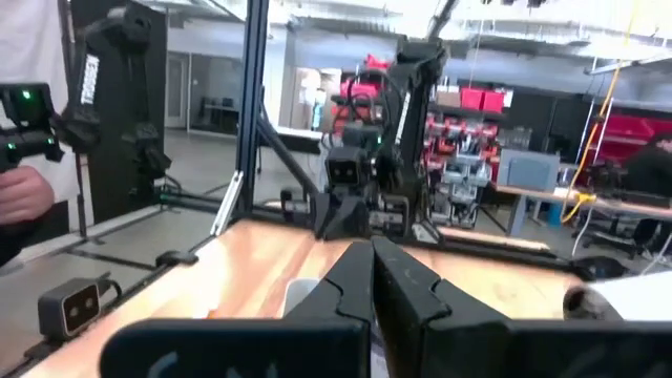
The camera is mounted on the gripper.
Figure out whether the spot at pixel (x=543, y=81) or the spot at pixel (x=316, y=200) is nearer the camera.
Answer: The spot at pixel (x=316, y=200) is the nearer one.
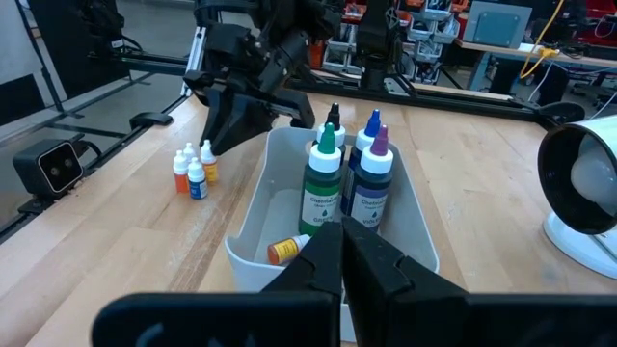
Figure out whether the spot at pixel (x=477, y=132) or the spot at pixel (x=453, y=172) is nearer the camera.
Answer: The spot at pixel (x=453, y=172) is the nearer one.
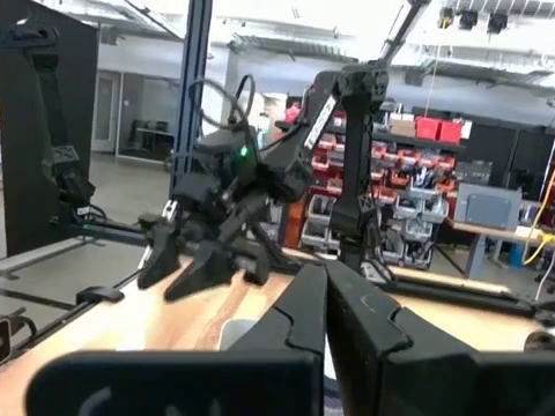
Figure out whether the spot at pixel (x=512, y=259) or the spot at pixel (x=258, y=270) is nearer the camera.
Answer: The spot at pixel (x=258, y=270) is the nearer one.
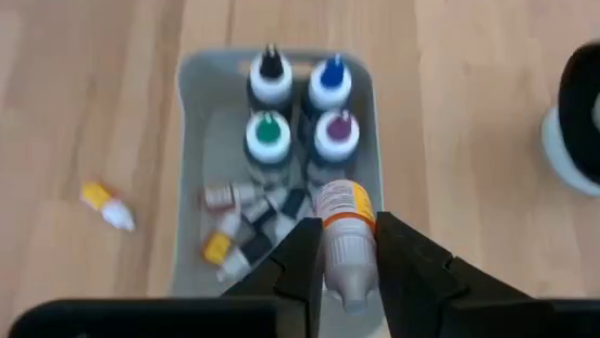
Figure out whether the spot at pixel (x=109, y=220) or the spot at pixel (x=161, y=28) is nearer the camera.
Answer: The spot at pixel (x=109, y=220) is the nearer one.
